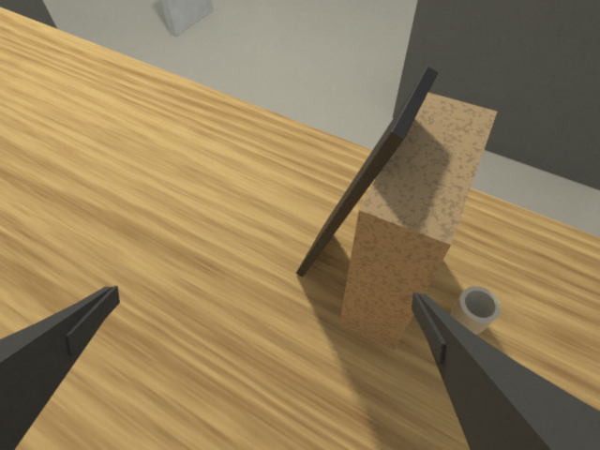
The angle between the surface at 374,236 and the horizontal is 90 degrees.
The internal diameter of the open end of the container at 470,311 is 1 inch.
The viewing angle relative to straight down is 36 degrees.
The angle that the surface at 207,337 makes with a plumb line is 90 degrees.
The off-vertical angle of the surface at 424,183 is 90 degrees.
